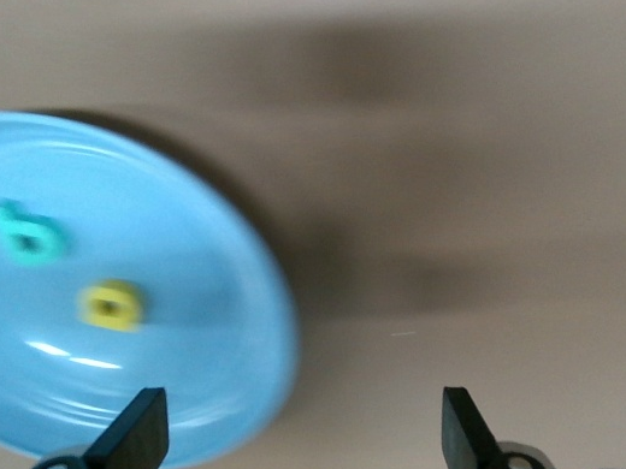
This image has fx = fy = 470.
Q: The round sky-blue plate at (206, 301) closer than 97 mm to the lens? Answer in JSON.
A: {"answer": false}
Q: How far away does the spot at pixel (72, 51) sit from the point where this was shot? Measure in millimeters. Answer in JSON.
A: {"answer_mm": 183}
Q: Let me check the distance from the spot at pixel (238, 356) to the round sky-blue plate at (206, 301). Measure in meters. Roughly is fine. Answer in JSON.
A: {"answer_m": 0.03}
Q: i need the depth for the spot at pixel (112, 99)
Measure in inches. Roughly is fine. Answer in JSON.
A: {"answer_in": 8}
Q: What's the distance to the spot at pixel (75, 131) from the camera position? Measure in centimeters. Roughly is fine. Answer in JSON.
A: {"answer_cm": 18}
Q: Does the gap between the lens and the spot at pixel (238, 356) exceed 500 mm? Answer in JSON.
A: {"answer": false}
